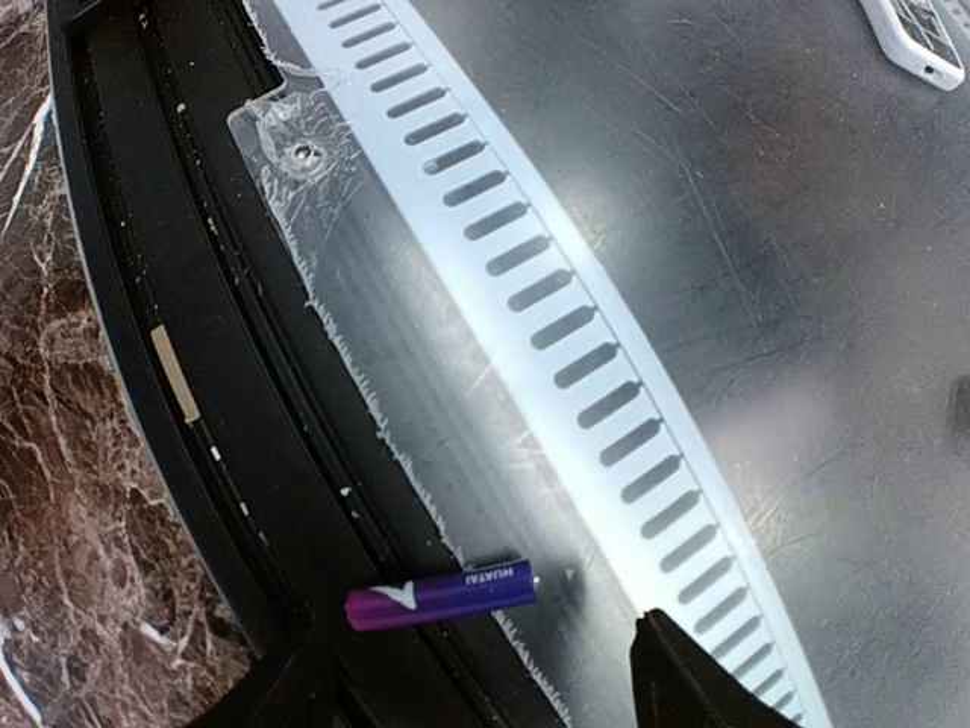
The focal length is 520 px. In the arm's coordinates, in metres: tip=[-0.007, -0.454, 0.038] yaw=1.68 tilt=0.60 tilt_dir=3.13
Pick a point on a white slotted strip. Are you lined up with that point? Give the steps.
White slotted strip: at (634, 557)
Where the gripper would land if lowered straight down: (479, 620)
Gap right in the image ~ 0.039 m
Gap up in the image ~ 0.011 m
Image right, in the arm's axes = (cos(yaw), sin(yaw)) = (cos(1.68), sin(1.68)) = (-0.109, 0.994)
Image up, in the arm's axes = (-sin(yaw), cos(yaw)) = (-0.994, -0.109)
Move = gap right * image right + gap up * image up = 0.039 * (-0.109, 0.994) + 0.011 * (-0.994, -0.109) = (-0.015, 0.038) m
New position = tip + move = (-0.007, -0.454) + (-0.015, 0.038) = (-0.022, -0.416) m
Length of the move = sqrt((-0.015)**2 + 0.038**2) = 0.041 m
Lined up (within 0.02 m)? 0.041 >= 0.02, so no
